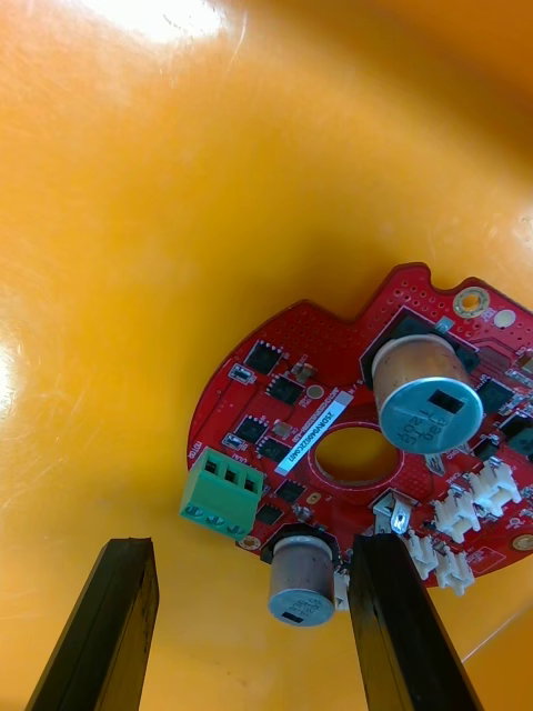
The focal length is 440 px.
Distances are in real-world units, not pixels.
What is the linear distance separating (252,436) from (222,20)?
0.077m

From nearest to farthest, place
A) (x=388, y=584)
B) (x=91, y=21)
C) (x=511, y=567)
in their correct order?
1. (x=91, y=21)
2. (x=388, y=584)
3. (x=511, y=567)

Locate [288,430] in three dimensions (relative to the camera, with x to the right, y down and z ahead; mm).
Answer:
(7, 19, 97)

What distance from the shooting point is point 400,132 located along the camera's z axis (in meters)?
0.075

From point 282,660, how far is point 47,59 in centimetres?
18.1

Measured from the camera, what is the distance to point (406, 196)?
0.080 meters

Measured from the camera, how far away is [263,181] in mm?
77

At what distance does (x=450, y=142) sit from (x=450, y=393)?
0.144ft

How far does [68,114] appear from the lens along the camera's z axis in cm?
7.1

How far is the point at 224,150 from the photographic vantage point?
75 mm

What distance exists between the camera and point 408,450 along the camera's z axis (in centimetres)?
8.0

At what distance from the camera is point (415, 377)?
0.241 ft

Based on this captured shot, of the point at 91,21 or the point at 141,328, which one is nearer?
the point at 91,21

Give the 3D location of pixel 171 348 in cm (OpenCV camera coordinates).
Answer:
(-1.8, 0.1, 9.2)

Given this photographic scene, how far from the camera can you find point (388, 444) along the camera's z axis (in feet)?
0.341

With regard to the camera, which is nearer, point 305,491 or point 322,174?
point 322,174

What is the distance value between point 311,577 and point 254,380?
0.051 metres

